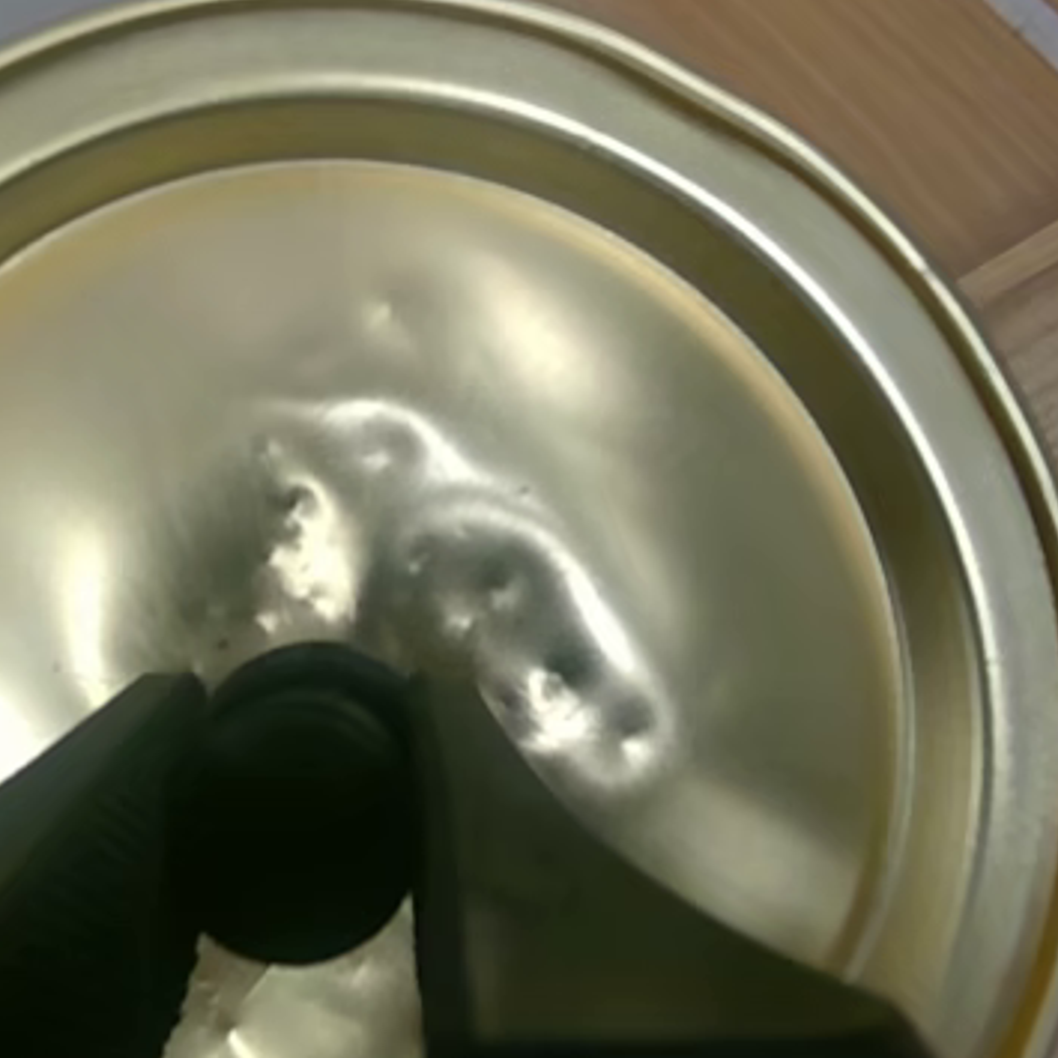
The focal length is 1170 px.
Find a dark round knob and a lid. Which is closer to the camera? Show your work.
Dark round knob: pixel (294, 844), depth ≈ 11.3 cm
Lid: pixel (387, 315), depth ≈ 14.3 cm
Comparison: 11.3 < 14.3
Closer to the camera: dark round knob
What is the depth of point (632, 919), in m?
0.069
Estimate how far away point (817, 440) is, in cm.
14.2
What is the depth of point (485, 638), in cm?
14.0
